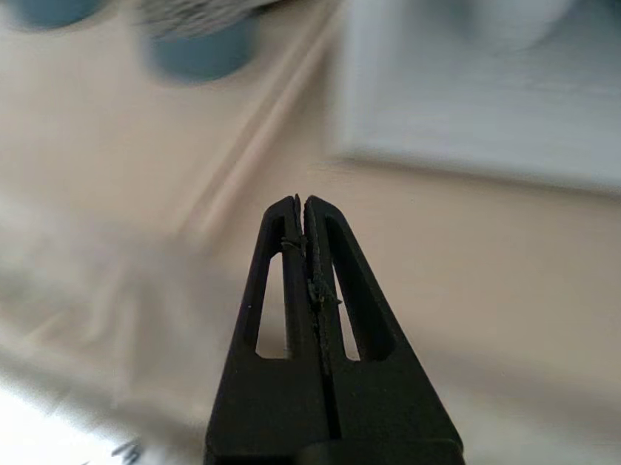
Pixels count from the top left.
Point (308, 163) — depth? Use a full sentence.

The distance from the camera to point (308, 163) is 397 millimetres.

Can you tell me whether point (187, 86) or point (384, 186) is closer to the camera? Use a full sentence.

Of point (187, 86) and point (384, 186), the one in front from the camera's view is point (384, 186).

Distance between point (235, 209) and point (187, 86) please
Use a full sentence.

From point (235, 209) to point (187, 86) it is 190 millimetres.

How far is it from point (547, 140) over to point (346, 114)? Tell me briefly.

Straight-line distance, point (547, 140) to point (346, 114): 134 millimetres.

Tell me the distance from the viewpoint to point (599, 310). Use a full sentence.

Point (599, 310) appears at a camera distance of 313 millimetres.

